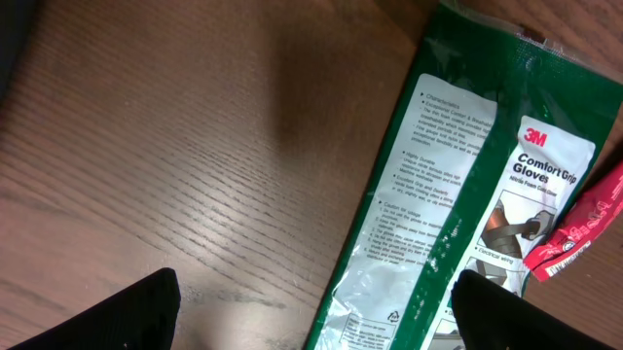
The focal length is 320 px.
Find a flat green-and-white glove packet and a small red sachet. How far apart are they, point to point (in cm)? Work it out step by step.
Flat green-and-white glove packet: pixel (438, 195), depth ≈ 19.5 cm
Small red sachet: pixel (579, 224), depth ≈ 20.3 cm
Difference across the image ≈ 9.8 cm
Depth difference = 20.3 - 19.5 = 0.8 cm
Total distance = sqrt(difference across the image^2 + depth difference^2) = sqrt(9.8^2 + 0.8^2) = 9.8 cm
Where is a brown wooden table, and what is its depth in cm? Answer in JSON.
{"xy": [176, 146], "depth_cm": 19.3}
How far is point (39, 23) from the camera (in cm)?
17.5
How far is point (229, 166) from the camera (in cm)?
19.7
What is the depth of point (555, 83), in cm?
19.2
